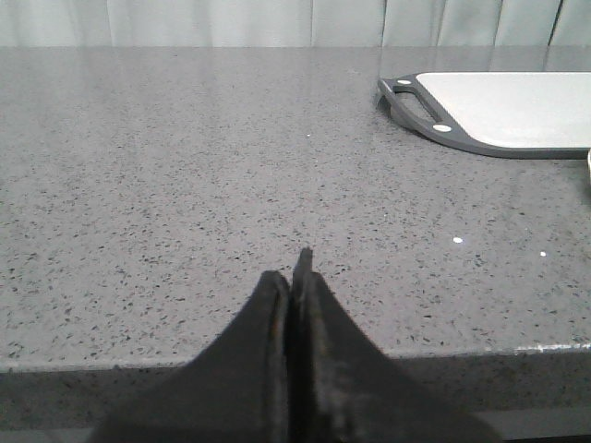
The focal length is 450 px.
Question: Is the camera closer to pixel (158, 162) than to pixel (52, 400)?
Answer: no

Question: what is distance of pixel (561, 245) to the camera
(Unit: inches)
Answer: It's roughly 10.0 inches from the lens.

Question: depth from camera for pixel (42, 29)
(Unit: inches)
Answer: 27.7 inches from the camera.

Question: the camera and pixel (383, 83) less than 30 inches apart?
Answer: yes

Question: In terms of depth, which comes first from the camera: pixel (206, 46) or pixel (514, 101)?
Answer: Pixel (514, 101), I think.

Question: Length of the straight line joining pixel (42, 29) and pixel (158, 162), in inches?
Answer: Best guess: 20.3 inches.

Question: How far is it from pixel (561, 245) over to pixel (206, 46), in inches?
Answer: Looks like 24.5 inches.

